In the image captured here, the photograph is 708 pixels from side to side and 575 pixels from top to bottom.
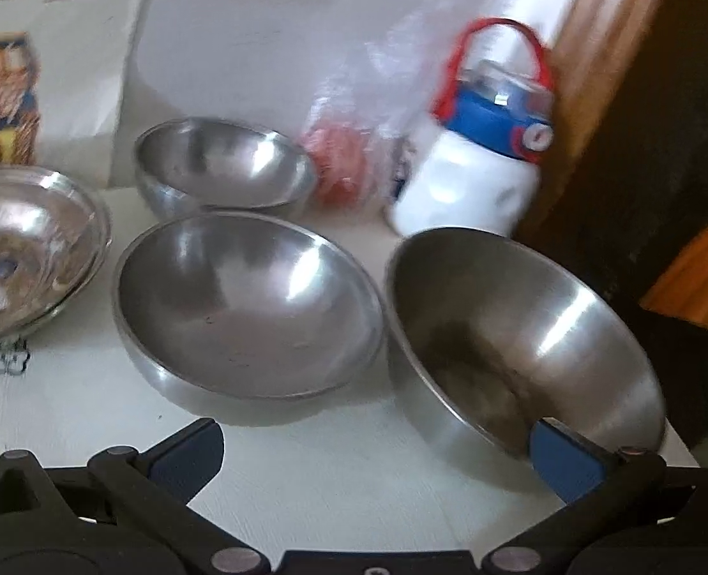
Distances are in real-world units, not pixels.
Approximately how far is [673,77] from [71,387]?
581 mm

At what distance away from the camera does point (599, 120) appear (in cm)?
37.4

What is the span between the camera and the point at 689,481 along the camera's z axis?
0.241 ft

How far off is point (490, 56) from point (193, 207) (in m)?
0.27

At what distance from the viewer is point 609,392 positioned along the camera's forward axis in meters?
0.25

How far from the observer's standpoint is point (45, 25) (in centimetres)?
22.7

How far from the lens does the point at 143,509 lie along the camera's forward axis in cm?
6.9

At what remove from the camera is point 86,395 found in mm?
198

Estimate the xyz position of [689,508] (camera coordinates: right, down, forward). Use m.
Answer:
(0.058, 0.038, 0.061)

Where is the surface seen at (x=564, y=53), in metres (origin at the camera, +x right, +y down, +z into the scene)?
(0.192, -0.221, 0.375)

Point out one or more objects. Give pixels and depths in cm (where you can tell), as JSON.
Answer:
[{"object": "medium bowl", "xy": [244, 308], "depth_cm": 24.2}, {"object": "small bowl", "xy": [225, 168], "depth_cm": 33.4}, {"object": "white water bottle", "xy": [474, 168]}, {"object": "large bowl", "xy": [519, 340], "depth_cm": 28.6}, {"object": "clear bag", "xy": [366, 136]}]

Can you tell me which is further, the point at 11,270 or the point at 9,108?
the point at 9,108

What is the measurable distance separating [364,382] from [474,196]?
0.561ft

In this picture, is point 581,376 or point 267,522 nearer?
point 267,522

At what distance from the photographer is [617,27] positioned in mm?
329

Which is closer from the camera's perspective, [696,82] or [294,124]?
[294,124]

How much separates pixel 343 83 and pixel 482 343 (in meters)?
0.21

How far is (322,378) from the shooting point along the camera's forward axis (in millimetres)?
206
